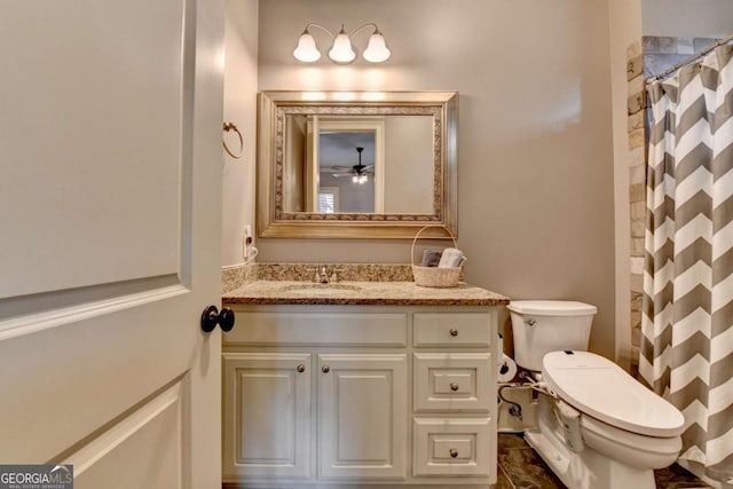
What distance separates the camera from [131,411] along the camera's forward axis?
51 cm

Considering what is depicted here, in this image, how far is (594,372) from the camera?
4.71 ft

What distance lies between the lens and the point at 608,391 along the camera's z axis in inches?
51.5

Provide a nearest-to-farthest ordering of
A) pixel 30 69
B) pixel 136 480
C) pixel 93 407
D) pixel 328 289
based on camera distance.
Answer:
pixel 30 69 < pixel 93 407 < pixel 136 480 < pixel 328 289

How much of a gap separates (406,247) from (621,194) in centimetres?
125

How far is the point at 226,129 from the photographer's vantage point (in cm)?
138

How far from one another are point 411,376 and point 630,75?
1.97 meters

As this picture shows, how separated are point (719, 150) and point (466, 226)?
1063 mm

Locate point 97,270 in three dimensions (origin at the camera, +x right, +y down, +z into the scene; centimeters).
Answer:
(-38, 4, 45)

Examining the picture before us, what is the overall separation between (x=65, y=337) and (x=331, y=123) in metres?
1.68

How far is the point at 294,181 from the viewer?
1857 millimetres

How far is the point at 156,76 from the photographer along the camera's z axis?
1.84 feet

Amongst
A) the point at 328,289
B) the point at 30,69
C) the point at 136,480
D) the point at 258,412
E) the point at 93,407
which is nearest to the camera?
the point at 30,69

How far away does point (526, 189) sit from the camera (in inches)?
73.0

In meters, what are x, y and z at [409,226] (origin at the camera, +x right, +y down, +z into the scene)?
(0.25, -0.11, 1.84)

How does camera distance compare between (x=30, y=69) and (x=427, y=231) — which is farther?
(x=427, y=231)

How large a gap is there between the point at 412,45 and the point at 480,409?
1.92 m

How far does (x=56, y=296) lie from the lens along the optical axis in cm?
40

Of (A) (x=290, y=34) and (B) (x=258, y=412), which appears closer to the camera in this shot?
(B) (x=258, y=412)

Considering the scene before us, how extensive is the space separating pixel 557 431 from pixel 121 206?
198 cm

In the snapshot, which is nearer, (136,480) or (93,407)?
(93,407)

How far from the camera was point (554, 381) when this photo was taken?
1.37 metres

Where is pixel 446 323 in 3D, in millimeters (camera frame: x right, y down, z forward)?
(325, 322, 1305)
